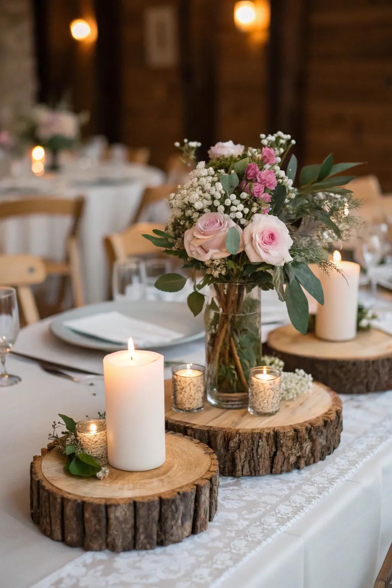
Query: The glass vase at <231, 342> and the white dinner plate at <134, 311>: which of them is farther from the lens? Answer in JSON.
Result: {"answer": "white dinner plate"}
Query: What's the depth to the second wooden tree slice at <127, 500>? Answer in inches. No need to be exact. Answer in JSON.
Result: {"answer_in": 50}
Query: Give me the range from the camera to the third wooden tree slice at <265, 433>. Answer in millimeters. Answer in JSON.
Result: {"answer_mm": 1467}
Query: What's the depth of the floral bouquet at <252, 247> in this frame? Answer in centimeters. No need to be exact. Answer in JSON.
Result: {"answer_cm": 146}
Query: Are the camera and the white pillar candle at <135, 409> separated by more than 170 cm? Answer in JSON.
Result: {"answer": false}
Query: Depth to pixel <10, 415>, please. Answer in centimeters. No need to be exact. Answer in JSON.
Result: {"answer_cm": 165}
